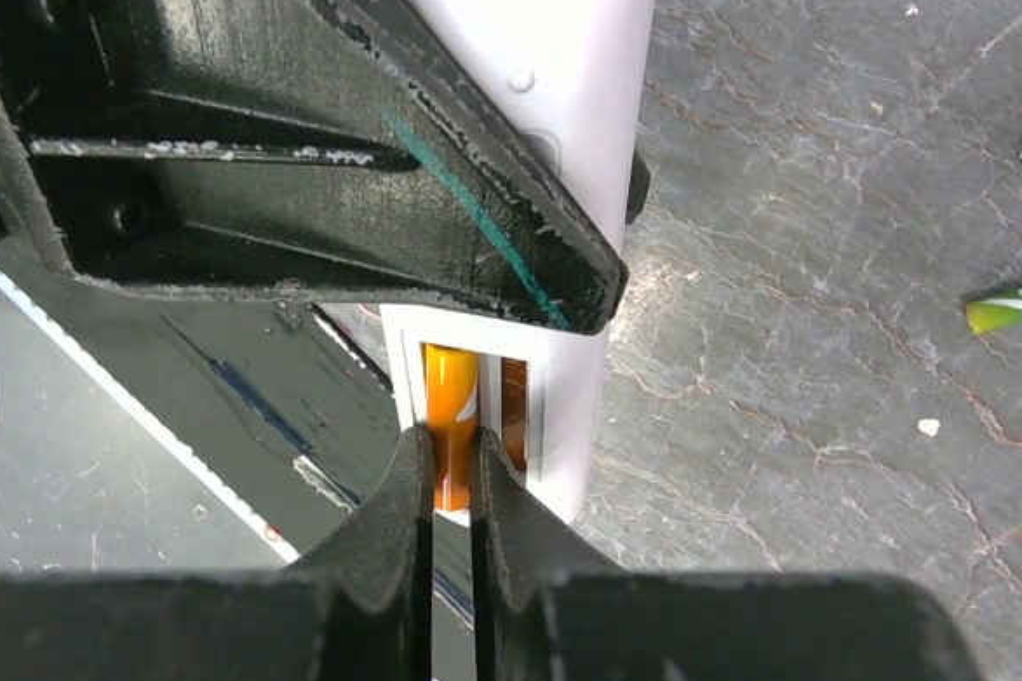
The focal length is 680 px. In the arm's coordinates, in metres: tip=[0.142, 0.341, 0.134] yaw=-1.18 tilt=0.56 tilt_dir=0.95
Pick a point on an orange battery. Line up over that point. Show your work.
Orange battery: at (451, 366)
Going straight down, the gripper lands at: (451, 441)
Gap right in the image ≈ 0.004 m
Gap up in the image ≈ 0.023 m
Image right, in the arm's axes = (cos(yaw), sin(yaw)) = (cos(-1.18), sin(-1.18)) = (0.381, -0.925)
Image up, in the arm's axes = (-sin(yaw), cos(yaw)) = (0.925, 0.381)
Move = gap right × image right + gap up × image up = 0.004 × (0.381, -0.925) + 0.023 × (0.925, 0.381) = (0.023, 0.005) m
Target = tip + move = (0.142, 0.341) + (0.023, 0.005) = (0.165, 0.346) m
Distance to move = √(0.023² + 0.005²) = 0.024 m
Lined up before moving (within 0.02 m)? 0.024 ≥ 0.02, so no
